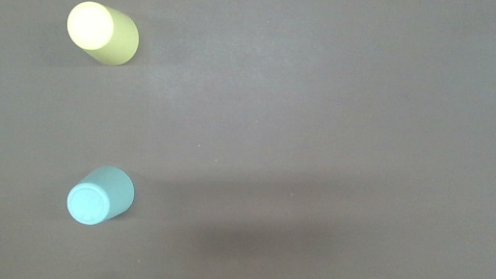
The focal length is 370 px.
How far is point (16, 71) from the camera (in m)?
0.538
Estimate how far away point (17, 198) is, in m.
0.567
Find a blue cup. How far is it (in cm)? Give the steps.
Location: (104, 193)
Endpoints: (69, 213), (129, 179)
Size in the image = sqrt((129 - 69)^2 + (213 - 179)^2) = 69 px
Real size: about 9.7 cm
Distance = focal length * real size / size in the image = 370 * 9.7 / 69 = 52.0 cm
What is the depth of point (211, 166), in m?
0.552
